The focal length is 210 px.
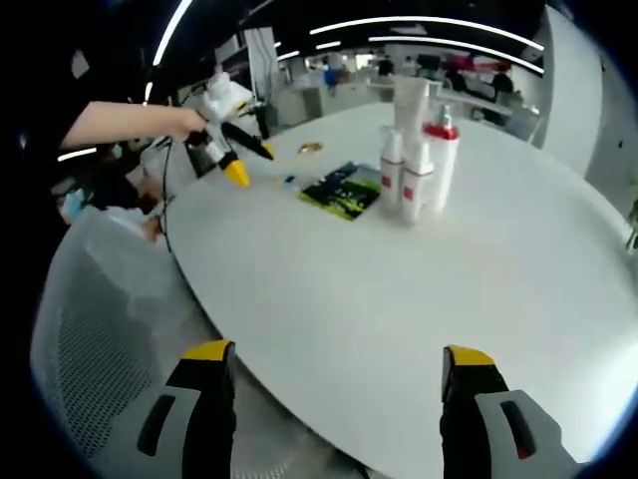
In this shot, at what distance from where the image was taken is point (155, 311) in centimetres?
23.1

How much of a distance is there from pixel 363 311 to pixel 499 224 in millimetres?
256

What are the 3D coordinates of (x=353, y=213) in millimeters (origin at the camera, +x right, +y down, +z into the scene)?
(31, -51, 295)

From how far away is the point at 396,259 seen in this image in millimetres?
233

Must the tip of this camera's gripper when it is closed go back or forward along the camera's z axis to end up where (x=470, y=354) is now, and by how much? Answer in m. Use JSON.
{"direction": "back", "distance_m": 0.049}

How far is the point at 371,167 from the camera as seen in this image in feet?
1.261

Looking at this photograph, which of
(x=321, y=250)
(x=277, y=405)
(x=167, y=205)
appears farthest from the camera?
(x=167, y=205)

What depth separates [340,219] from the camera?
0.292 m

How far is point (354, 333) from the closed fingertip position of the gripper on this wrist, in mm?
60

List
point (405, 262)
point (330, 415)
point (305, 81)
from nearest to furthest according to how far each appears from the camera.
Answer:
point (330, 415) → point (405, 262) → point (305, 81)

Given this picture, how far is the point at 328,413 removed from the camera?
13.5 centimetres

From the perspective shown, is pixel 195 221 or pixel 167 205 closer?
pixel 195 221

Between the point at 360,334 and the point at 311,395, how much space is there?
0.072 meters

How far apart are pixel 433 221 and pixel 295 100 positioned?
3616 mm

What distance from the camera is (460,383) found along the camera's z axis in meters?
0.062

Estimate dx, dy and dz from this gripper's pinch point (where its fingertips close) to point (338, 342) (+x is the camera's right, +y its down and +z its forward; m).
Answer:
(-0.005, 0.030, 0.051)

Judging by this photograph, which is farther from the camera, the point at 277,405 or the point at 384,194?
the point at 384,194

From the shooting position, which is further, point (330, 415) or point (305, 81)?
point (305, 81)

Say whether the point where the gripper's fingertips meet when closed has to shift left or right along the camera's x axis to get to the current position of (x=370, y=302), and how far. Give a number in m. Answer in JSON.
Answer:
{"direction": "right", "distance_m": 0.027}

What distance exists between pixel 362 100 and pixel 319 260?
9.171 feet

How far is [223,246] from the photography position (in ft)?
0.938

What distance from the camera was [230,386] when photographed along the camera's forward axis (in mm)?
68

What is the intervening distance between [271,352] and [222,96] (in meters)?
0.355

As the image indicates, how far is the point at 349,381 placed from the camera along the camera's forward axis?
0.153 m

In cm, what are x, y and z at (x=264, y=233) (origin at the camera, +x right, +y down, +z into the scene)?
(-9.7, -2.3, 29.3)

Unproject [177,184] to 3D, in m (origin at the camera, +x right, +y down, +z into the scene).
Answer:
(-1.294, -0.547, 1.367)

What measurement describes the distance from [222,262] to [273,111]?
3.845 m
